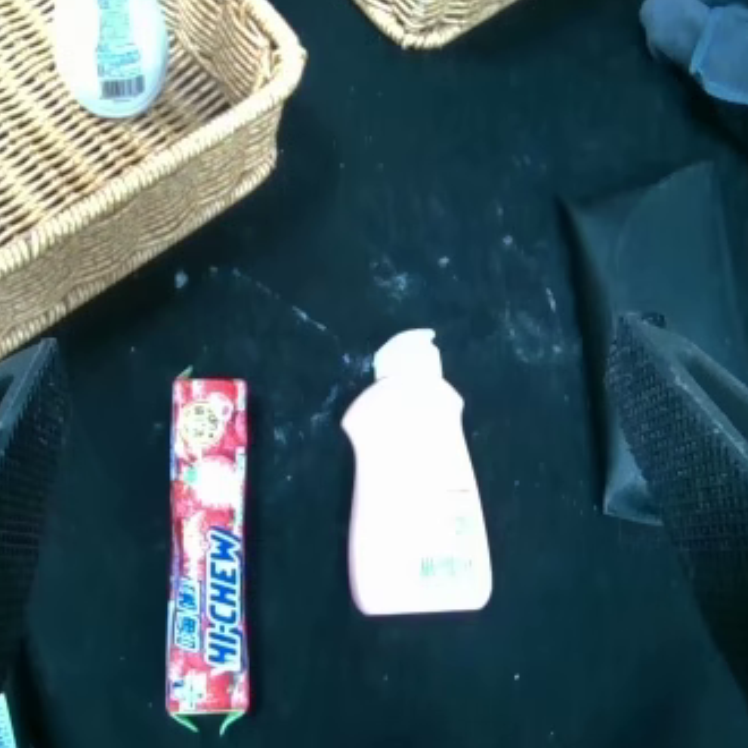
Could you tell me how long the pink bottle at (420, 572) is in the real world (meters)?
about 0.114 m
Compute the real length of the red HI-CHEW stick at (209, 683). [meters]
about 0.125 m
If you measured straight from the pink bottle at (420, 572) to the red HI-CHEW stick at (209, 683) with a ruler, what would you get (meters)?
about 0.087 m
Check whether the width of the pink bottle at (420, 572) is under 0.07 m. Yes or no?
yes
